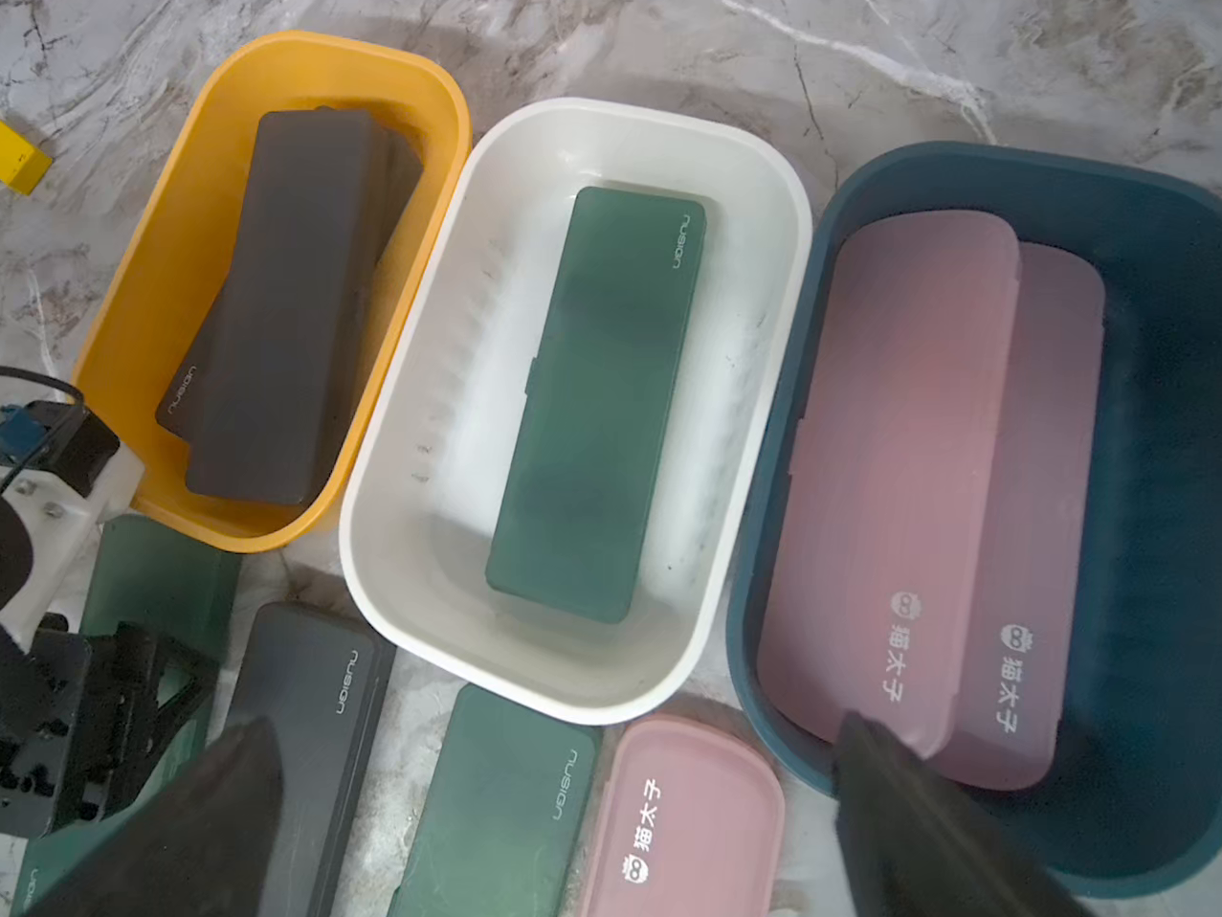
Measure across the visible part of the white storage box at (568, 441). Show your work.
True size: about 24.6 cm
Edge pixels: (486, 688), (677, 115)
Apparent size = sqrt((677 - 486)^2 + (688 - 115)^2) = 604 px
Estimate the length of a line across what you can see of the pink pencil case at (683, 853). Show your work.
True size: about 7.6 cm
Edge pixels: (593, 836), (775, 872)
Apparent size = sqrt((775 - 593)^2 + (872 - 836)^2) = 186 px
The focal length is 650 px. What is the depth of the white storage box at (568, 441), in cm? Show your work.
Depth = focal length * true size / apparent size = 650 * 24.6 / 604 = 26.5 cm
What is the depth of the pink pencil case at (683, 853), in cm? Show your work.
Depth = focal length * true size / apparent size = 650 * 7.6 / 186 = 26.6 cm
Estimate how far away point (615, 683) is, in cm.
26.4
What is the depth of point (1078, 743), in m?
0.26
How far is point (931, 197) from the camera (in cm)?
28.4
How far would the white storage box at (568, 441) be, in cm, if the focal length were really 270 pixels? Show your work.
Depth = focal length * true size / apparent size = 270 * 24.6 / 604 = 11.0 cm
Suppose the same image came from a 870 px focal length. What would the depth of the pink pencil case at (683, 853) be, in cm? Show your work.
Depth = focal length * true size / apparent size = 870 * 7.6 / 186 = 35.5 cm
